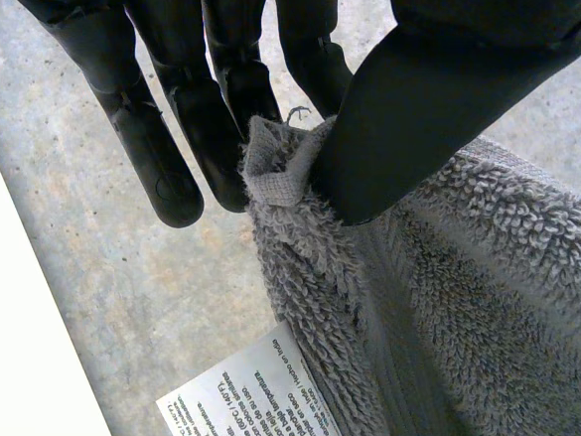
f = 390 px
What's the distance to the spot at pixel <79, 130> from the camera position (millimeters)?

Approximately 668 millimeters.

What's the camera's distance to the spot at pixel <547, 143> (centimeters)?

Approximately 68.9 centimeters.

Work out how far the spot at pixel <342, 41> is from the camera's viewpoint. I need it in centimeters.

Approximately 71.9 centimeters.

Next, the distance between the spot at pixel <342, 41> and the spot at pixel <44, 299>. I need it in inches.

Approximately 26.5 inches.

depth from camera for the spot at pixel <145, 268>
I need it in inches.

Approximately 25.0 inches.

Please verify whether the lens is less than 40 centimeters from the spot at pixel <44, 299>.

No.

